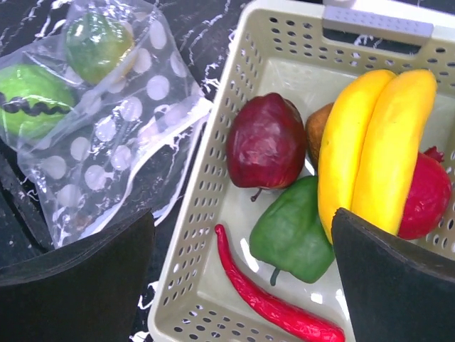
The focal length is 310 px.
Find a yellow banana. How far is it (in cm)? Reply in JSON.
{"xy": [343, 137], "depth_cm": 22.8}
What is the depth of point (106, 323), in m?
0.098
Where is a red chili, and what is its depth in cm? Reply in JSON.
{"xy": [305, 325], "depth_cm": 27.4}
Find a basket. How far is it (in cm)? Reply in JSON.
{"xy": [286, 60], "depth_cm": 32.2}
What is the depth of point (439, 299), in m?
0.066
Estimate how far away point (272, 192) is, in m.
0.317
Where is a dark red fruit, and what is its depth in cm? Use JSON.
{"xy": [265, 146], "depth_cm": 24.9}
